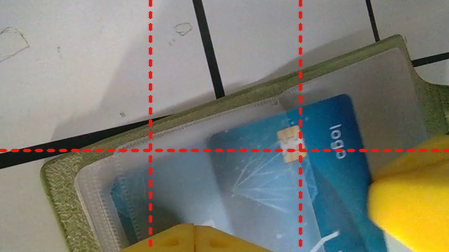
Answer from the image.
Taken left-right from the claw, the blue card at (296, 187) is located 3.4 cm to the right.
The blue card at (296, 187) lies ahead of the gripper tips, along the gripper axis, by 1.8 cm.
